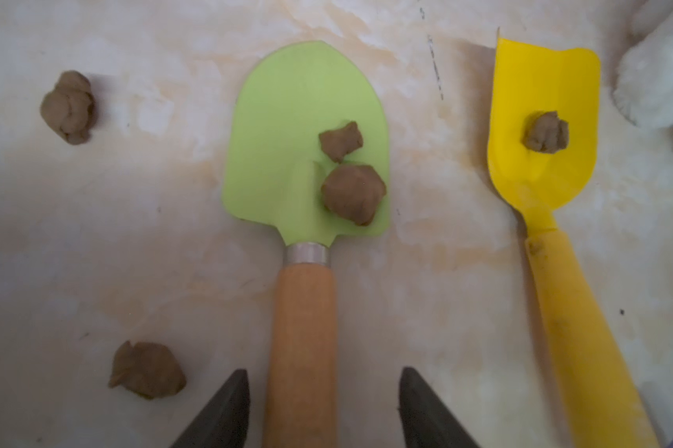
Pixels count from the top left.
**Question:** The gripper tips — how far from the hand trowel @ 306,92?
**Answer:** 4.8 inches away.

